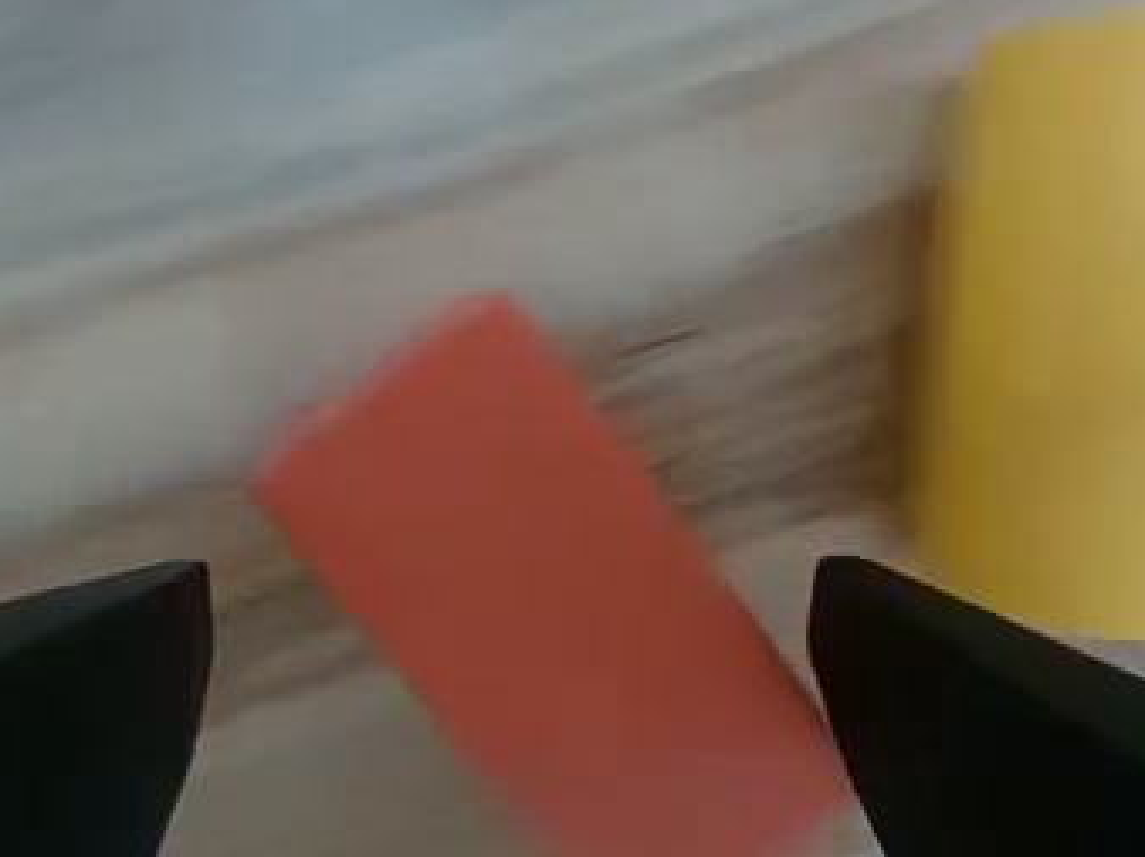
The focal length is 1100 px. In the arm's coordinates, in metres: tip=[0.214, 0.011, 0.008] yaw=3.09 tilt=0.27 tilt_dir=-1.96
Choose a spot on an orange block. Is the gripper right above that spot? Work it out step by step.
Orange block: pixel (462, 499)
Where the gripper would land: (508, 606)
Gap right in the image ≈ -0.005 m
Gap up in the image ≈ 0.011 m
Image right, in the arm's axes = (cos(yaw), sin(yaw)) = (cos(3.09), sin(3.09)) = (-0.999, 0.052)
Image up, in the arm's axes = (-sin(yaw), cos(yaw)) = (-0.052, -0.999)
Move = gap right × image right + gap up × image up = -0.005 × (-0.999, 0.052) + 0.011 × (-0.052, -0.999) = (0.004, -0.011) m
New position = tip + move = (0.214, 0.011) + (0.004, -0.011) = (0.218, 0.000) m
Distance to move = √(0.004² + (-0.011)²) = 0.012 m
Lined up (within 0.02 m)? 0.012 < 0.02, so yes
